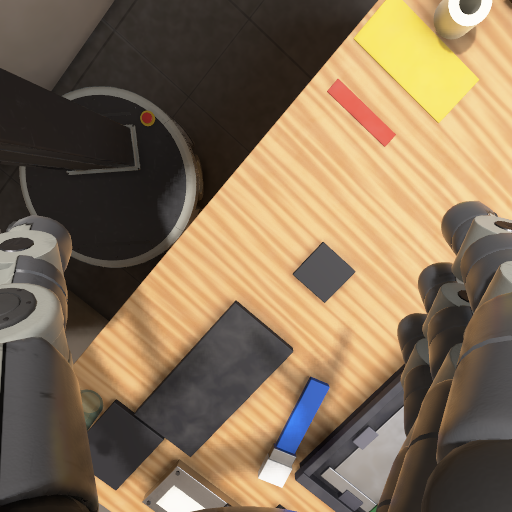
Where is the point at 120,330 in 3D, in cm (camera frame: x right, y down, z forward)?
(-28.8, 15.9, 73.1)

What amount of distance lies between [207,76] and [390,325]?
1.132m

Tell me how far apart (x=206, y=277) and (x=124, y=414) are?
35.9cm

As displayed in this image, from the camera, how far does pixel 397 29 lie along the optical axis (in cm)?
60.9

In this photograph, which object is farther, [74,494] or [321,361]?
[321,361]

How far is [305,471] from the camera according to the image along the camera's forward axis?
2.405 ft

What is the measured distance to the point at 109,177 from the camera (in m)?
1.142

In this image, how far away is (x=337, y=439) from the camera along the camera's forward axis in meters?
0.719

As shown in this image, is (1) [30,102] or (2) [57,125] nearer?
(1) [30,102]

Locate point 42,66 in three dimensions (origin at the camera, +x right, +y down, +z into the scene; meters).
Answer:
(-0.757, -0.672, 1.218)

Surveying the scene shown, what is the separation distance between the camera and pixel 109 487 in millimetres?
806

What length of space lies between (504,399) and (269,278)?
25.64 inches

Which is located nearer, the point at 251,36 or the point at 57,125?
the point at 57,125

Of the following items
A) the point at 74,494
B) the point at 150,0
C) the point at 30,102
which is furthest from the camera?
the point at 150,0

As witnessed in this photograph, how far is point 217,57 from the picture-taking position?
51.45 inches

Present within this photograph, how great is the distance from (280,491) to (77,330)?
3.132 ft

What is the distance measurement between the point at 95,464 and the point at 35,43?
1272 millimetres

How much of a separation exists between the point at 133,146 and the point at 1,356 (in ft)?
3.750

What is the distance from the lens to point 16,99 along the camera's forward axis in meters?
0.587

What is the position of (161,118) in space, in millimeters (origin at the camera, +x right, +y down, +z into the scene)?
(-304, -442, 1104)

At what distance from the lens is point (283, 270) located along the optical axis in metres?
0.699

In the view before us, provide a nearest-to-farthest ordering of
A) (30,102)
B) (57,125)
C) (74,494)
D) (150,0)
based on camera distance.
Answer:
(74,494)
(30,102)
(57,125)
(150,0)

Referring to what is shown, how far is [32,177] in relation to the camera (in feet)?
3.766
